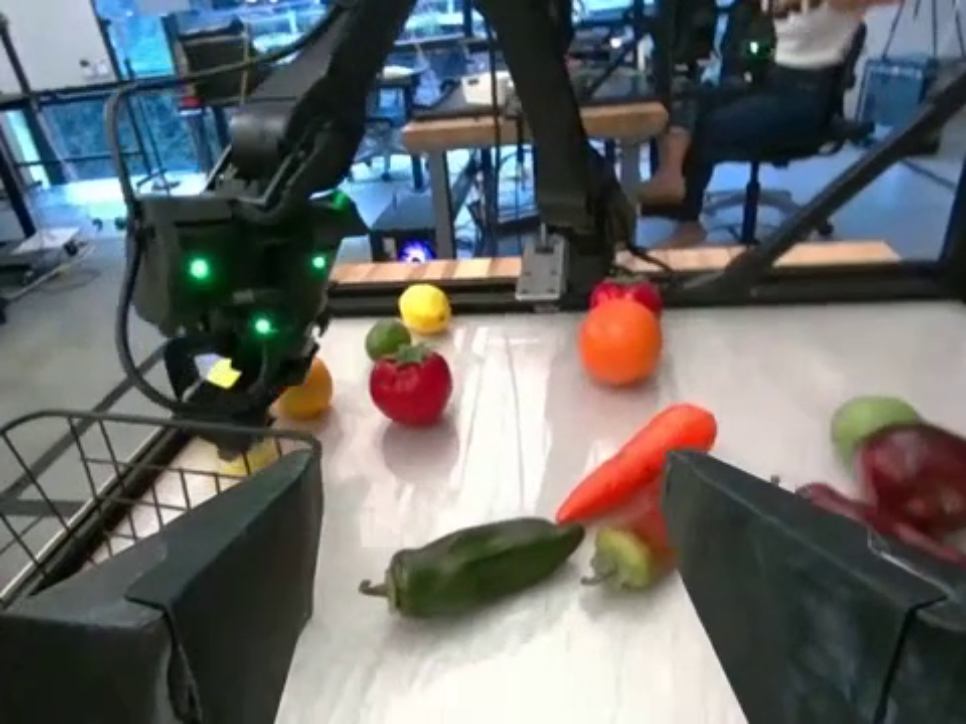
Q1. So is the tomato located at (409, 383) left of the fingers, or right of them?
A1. Left

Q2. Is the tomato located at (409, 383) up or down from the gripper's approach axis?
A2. Down

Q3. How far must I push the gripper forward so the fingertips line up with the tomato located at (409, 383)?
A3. About 15.9 inches

